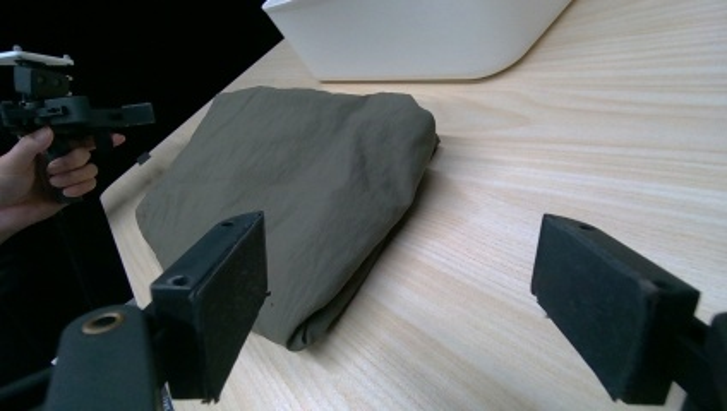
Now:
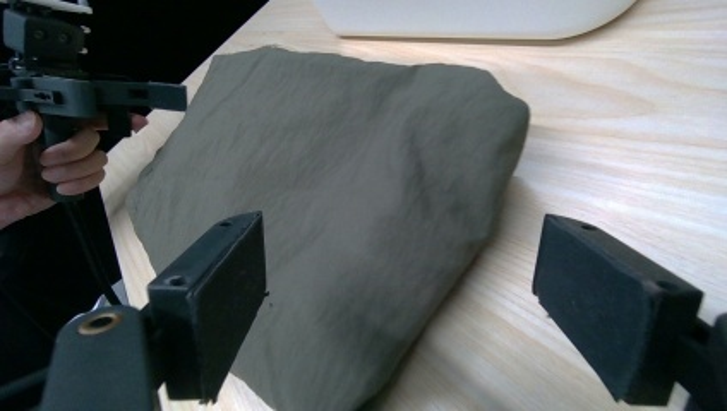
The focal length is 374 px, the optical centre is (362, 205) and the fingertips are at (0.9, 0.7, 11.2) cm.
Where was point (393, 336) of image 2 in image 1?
[341, 271]
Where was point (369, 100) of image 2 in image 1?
[334, 120]
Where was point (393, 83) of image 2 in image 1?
[351, 107]
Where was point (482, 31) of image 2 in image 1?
[424, 74]
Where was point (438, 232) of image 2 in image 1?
[373, 199]
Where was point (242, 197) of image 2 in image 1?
[236, 193]
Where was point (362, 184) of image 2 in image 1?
[324, 175]
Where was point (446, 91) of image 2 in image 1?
[383, 108]
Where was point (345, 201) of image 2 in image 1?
[311, 188]
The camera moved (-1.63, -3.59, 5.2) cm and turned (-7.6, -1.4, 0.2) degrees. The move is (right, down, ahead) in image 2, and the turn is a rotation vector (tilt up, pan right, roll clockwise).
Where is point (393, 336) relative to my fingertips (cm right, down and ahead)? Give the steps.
Same point in image 1: (341, 271)
Lens distortion: small
Without the rotation = (341, 271) rotated by (7.6, 1.4, -0.2) degrees = (351, 221)
Parallax in y = 221 − 336 = -115 px
Pixels from centre = 221 − 205 = 16 px
Depth = (focal length × move down − pixels from centre × move ahead) ÷ parallax = (374 × (-3.59) − 16 × 5.2) ÷ (-115) = (-1342.66 − 83.2) ÷ (-115) = -1425.86 ÷ (-115) = 12.4 cm
Right of the camera = (x − centre x) × depth ÷ focal length = (393 − 362) × 12.4 ÷ 374 = 1.0 cm
Down from the camera = (y − centre y) × depth ÷ focal length = (336 − 205) × 12.4 ÷ 374 = 4.3 cm
Offset = (right, down, depth) − fingertips = (1.0, 4.3, 12.4) − (0.9, 0.7, 11.2) = (0.1, 3.6, 1.2) cm
Would closing now pinch that exact spot? no
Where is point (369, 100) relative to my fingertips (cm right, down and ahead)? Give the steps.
Same point in image 1: (334, 120)
Lens distortion: small
Without the rotation = (334, 120) rotated by (7.6, 1.4, -0.2) degrees = (342, 66)
Parallax in y = 66 − 100 = -34 px
Pixels from centre = 66 − 205 = -139 px
Depth = (focal length × move down − pixels from centre × move ahead) ÷ parallax = (374 × (-3.59) − (-139) × 5.2) ÷ (-34) = (-1342.66 − (-722.8)) ÷ (-34) = -619.86 ÷ (-34) = 18.2 cm
Right of the camera = (x − centre x) × depth ÷ focal length = (369 − 362) × 18.2 ÷ 374 = 0.3 cm
Down from the camera = (y − centre y) × depth ÷ focal length = (100 − 205) × 18.2 ÷ 374 = -5.1 cm
Offset = (right, down, depth) − fingertips = (0.3, -5.1, 18.2) − (0.9, 0.7, 11.2) = (-0.6, -5.8, 7.0) cm
Would closing now pinch that exact spot? no
